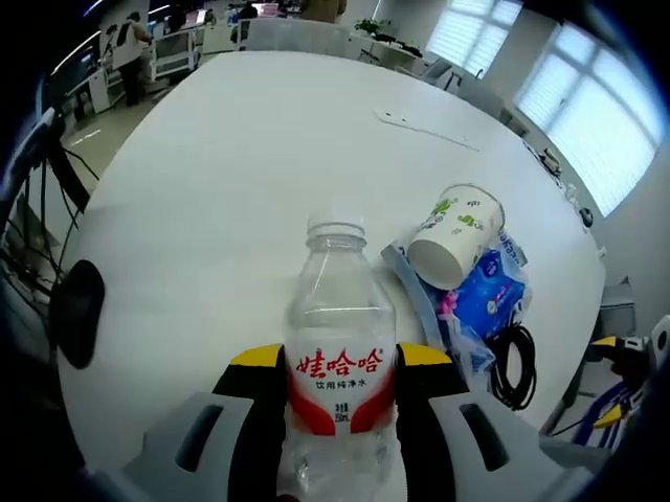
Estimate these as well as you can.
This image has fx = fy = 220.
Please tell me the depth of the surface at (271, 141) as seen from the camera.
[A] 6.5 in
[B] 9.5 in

B

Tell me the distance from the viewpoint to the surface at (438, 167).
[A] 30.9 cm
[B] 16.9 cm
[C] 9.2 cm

A

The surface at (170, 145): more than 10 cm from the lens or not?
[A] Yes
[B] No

A

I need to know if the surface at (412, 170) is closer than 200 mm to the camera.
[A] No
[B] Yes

A

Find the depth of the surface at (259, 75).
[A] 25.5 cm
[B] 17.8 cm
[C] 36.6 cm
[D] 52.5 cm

C

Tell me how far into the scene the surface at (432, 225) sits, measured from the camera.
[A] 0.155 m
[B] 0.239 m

A

